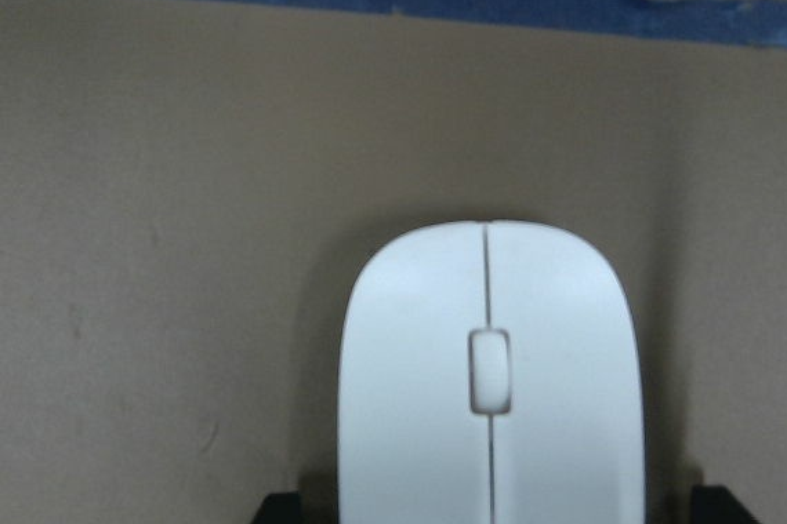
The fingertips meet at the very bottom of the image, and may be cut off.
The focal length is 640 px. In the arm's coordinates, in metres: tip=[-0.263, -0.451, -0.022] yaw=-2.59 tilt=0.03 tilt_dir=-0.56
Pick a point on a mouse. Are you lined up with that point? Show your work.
Mouse: pixel (492, 435)
Going straight down, the gripper lands at: (492, 505)
Gap right in the picture ≈ -0.002 m
Gap up in the picture ≈ 0.032 m
Picture right, in the arm's axes = (cos(yaw), sin(yaw)) = (cos(-2.59), sin(-2.59)) = (-0.852, -0.524)
Picture up, in the arm's axes = (-sin(yaw), cos(yaw)) = (0.524, -0.852)
Move = gap right × picture right + gap up × picture up = -0.002 × (-0.852, -0.524) + 0.032 × (0.524, -0.852) = (0.018, -0.026) m
Goal = tip + move = (-0.263, -0.451) + (0.018, -0.026) = (-0.245, -0.477) m
Length of the move = √(0.018² + (-0.026)²) = 0.032 m
Lined up (within 0.02 m)? 0.032 ≥ 0.02, so no
